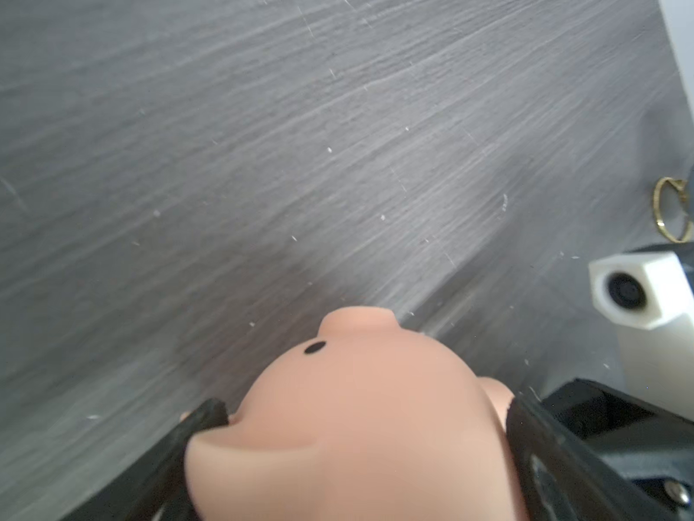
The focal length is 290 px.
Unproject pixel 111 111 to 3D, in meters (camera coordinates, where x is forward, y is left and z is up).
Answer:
(0.125, 0.098, 0.058)

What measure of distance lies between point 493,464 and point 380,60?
0.618 ft

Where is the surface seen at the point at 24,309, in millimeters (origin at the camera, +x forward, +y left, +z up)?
(115, 120, -17)

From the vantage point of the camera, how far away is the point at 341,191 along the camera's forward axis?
0.16m

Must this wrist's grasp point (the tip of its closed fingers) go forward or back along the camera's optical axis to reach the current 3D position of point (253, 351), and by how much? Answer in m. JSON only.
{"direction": "forward", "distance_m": 0.047}

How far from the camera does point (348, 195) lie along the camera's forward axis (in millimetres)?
162

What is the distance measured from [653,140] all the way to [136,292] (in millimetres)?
460

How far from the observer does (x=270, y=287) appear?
147mm

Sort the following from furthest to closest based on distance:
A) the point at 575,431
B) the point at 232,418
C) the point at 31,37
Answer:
the point at 575,431 > the point at 31,37 > the point at 232,418

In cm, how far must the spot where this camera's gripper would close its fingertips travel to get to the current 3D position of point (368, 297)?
7.5

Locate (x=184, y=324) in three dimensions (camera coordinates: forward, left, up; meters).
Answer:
(0.134, 0.072, -0.026)

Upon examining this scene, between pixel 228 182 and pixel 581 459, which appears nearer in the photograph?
pixel 581 459

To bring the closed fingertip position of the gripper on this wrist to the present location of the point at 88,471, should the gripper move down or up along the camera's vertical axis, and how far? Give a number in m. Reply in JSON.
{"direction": "down", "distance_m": 0.030}

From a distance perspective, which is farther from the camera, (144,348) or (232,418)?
(144,348)

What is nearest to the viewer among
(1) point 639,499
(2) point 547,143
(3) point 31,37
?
(1) point 639,499

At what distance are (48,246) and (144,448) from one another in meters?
0.09

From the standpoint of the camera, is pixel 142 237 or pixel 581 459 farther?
pixel 142 237

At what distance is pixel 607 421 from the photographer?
0.14 metres

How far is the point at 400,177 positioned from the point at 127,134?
0.13 metres

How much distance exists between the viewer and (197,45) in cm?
13.6

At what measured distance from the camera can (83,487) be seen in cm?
12.2

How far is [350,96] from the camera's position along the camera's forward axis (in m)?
0.16

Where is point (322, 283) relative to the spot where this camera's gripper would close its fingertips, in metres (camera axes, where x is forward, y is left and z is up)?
(0.060, 0.017, 0.036)

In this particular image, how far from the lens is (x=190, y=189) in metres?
0.14

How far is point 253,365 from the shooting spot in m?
0.14

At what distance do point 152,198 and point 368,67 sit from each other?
5.19 inches

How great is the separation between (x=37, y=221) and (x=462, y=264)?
0.686ft
